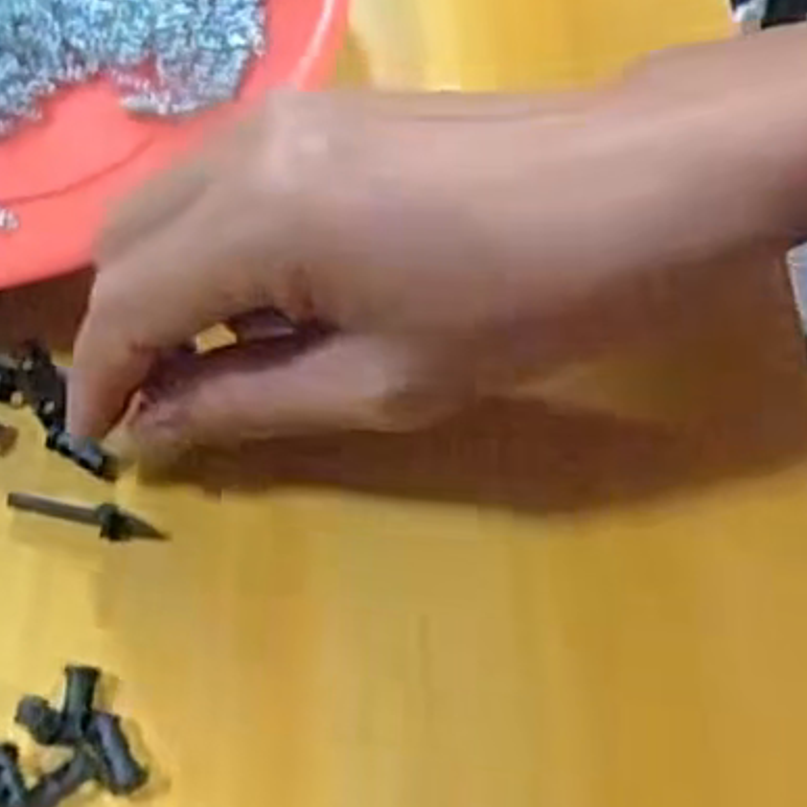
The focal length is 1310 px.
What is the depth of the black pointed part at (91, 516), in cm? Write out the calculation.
Edge pixels: (13, 492), (164, 541)
Physical size ≈ 3.7 cm
Apparent size = √((164 - 13)² + (541 - 492)²) = 159 px
Depth = focal length · physical size / apparent size = 1310 · 3.7 / 159 = 30.5 cm
